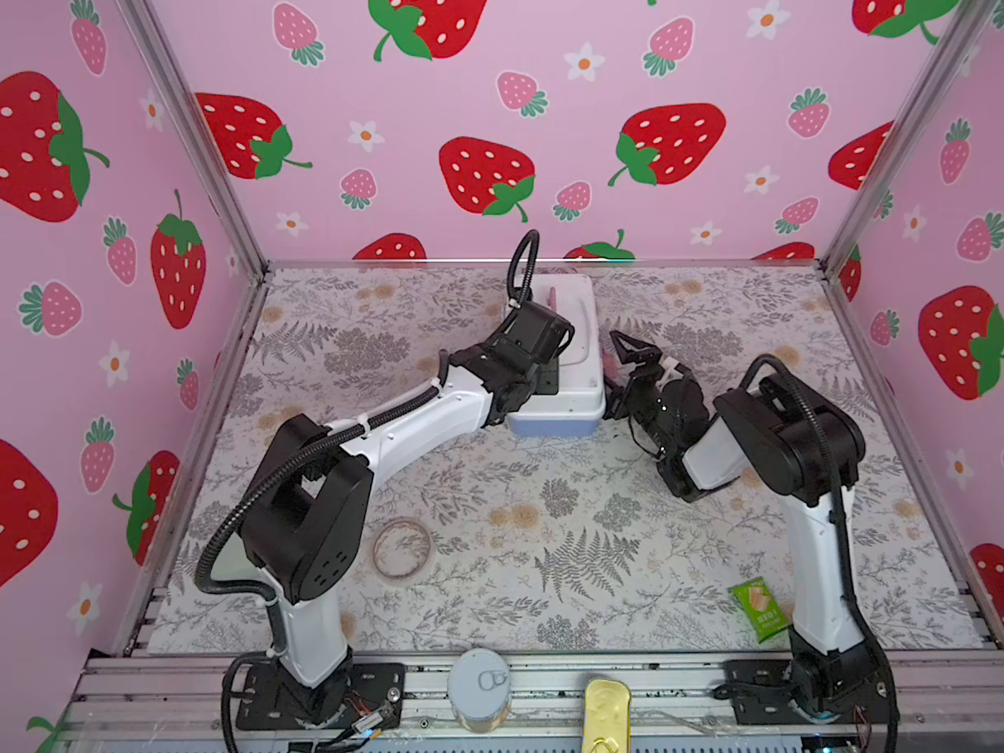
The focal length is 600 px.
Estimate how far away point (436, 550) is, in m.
0.875
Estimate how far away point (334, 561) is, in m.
0.503
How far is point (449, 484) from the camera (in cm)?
94.2
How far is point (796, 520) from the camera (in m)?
0.619
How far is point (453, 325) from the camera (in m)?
1.146
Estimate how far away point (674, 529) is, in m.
0.895
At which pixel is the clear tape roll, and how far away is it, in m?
(400, 547), 0.882 m
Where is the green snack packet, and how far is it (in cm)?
(766, 619), 80.1 cm
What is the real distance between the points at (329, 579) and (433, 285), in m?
0.759
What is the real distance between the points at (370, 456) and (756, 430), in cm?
38.1
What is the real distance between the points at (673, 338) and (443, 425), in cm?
65.7
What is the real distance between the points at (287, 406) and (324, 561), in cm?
59.8
